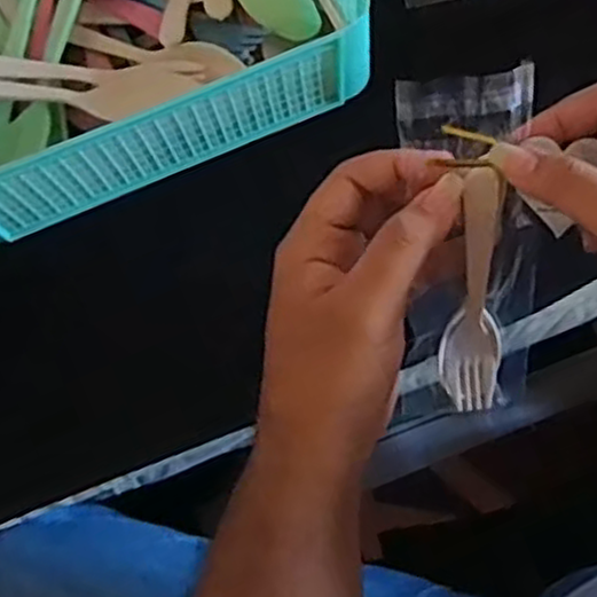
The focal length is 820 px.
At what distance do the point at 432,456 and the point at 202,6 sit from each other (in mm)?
618

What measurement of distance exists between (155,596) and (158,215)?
0.31 m

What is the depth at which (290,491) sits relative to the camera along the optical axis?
0.34 metres

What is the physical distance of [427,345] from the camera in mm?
411

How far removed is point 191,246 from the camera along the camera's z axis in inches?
27.06

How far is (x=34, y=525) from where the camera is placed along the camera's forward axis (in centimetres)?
50.4

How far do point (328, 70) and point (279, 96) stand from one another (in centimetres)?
3.0

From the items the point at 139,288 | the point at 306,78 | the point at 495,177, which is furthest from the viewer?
the point at 139,288

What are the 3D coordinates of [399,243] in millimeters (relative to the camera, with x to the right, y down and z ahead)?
(39, -21, 315)

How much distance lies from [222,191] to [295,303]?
36.7 cm

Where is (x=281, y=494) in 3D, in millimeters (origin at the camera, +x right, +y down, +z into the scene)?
(-6, 78, 341)

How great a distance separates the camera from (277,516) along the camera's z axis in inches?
13.38

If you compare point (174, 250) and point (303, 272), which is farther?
point (174, 250)

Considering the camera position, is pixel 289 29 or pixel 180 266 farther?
pixel 180 266

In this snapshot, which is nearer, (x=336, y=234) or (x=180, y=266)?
(x=336, y=234)

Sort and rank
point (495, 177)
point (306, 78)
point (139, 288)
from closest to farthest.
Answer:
point (495, 177) < point (306, 78) < point (139, 288)

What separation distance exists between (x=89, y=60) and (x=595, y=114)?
27.8 centimetres

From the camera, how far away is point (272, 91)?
419 mm

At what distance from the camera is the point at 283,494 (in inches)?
13.42

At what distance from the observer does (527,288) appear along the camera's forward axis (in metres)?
0.39

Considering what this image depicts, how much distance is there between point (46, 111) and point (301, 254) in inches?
7.42

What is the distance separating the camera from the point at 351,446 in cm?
34.2

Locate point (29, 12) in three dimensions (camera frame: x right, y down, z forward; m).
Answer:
(-0.146, -0.157, 0.452)
